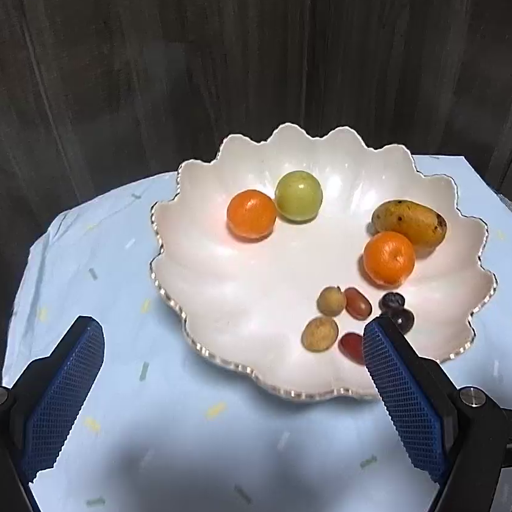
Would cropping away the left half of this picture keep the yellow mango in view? yes
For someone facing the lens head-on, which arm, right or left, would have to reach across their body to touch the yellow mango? right
